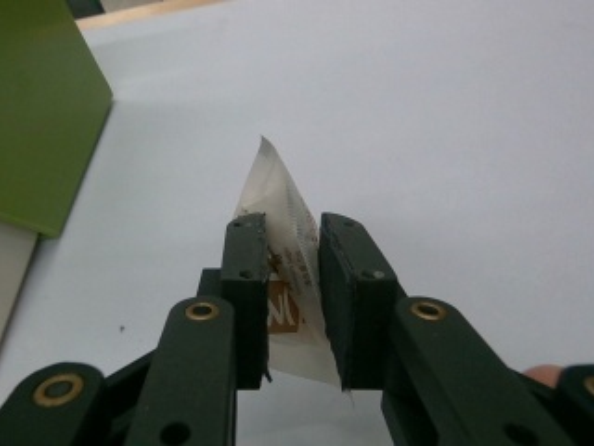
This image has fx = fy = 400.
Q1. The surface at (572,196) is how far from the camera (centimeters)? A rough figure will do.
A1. 17 centimeters, roughly.

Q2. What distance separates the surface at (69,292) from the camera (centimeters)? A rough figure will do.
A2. Close to 17 centimeters.

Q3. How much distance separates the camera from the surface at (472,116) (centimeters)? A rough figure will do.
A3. That's 21 centimeters.

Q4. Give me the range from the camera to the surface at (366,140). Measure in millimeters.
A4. Its depth is about 206 millimeters.

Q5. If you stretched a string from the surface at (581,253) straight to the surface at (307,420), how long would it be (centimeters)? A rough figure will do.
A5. Around 12 centimeters.

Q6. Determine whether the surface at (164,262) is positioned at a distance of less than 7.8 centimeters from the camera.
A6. No.

